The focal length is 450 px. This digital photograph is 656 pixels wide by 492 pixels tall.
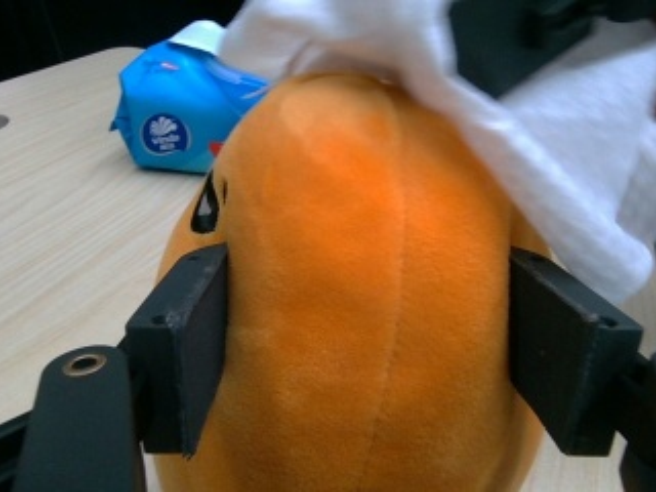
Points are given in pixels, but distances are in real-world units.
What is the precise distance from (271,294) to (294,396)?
0.018m

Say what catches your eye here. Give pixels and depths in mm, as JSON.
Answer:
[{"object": "orange plush toy", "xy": [367, 285], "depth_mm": 78}]

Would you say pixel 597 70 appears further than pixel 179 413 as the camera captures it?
Yes

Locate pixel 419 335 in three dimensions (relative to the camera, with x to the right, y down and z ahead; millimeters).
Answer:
(16, 16, 79)

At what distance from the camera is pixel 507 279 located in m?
0.086

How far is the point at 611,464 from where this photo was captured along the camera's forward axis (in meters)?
0.166

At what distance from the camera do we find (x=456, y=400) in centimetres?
7.9

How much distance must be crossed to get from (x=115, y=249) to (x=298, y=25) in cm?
20.4

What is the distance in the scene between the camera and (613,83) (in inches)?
3.69

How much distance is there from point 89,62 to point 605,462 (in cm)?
60.2

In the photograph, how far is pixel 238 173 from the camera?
0.287 ft

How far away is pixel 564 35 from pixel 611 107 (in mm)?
18

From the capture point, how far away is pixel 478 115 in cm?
9.1

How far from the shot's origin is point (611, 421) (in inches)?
2.81

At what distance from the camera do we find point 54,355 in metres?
0.194

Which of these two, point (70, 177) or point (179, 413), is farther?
point (70, 177)

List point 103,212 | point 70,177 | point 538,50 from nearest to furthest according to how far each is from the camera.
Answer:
1. point 538,50
2. point 103,212
3. point 70,177

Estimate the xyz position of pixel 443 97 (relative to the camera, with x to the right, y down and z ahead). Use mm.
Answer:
(24, -31, 92)
